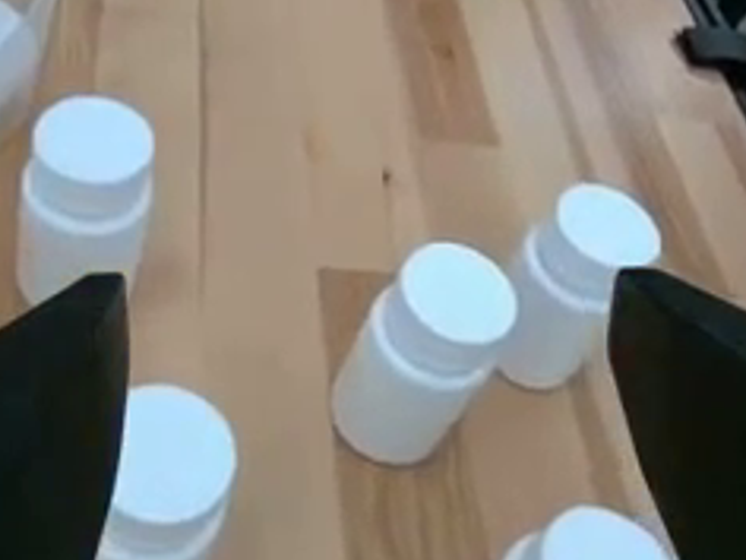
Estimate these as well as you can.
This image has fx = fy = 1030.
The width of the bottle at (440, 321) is 37 mm.
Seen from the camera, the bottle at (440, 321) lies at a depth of 287 mm.
